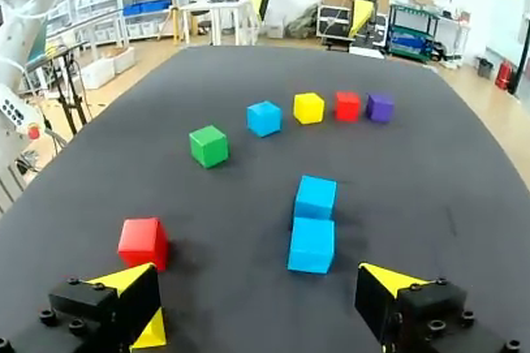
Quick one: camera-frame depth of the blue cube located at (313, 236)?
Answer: 7.4 inches
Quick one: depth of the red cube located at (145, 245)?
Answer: 6.9 inches
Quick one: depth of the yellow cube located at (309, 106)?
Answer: 13.7 inches
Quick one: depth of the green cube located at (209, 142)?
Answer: 10.8 inches
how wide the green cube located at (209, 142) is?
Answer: 1.6 inches
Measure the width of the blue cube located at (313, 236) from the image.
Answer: 1.2 inches
